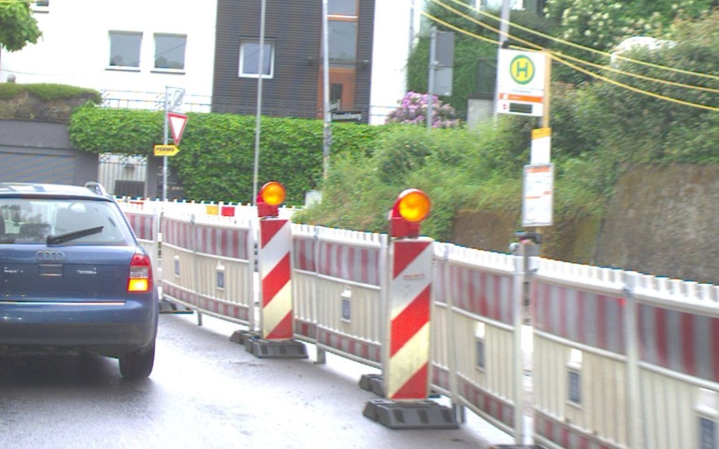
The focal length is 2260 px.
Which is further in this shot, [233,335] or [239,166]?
[239,166]

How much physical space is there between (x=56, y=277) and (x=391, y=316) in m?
2.61

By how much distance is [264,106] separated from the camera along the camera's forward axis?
5630cm

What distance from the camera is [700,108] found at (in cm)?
3024

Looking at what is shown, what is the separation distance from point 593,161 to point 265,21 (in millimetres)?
24739

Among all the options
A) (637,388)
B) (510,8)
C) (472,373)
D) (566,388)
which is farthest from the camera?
(510,8)

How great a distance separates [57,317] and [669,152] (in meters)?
16.9

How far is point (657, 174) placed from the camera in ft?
102

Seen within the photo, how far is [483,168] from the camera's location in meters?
36.0

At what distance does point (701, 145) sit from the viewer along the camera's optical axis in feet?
99.0

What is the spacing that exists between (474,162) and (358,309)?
63.3ft

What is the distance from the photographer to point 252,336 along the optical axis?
66.4ft

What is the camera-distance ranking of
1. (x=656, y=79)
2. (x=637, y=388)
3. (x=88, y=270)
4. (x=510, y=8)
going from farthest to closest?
1. (x=510, y=8)
2. (x=656, y=79)
3. (x=88, y=270)
4. (x=637, y=388)

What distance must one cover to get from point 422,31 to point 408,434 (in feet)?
142

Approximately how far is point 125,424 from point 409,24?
1720 inches

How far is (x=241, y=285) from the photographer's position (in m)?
21.3

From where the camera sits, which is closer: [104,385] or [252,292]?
[104,385]

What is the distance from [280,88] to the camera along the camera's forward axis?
52.8 m

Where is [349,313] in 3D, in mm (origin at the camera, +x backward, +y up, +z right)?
(-17800, -701, -79)

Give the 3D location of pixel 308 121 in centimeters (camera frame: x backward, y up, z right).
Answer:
(-5341, 243, -121)

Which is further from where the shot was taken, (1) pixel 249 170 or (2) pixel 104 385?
(1) pixel 249 170

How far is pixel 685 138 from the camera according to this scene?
101ft

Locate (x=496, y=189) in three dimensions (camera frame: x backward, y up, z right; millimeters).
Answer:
(-35364, 536, 2141)
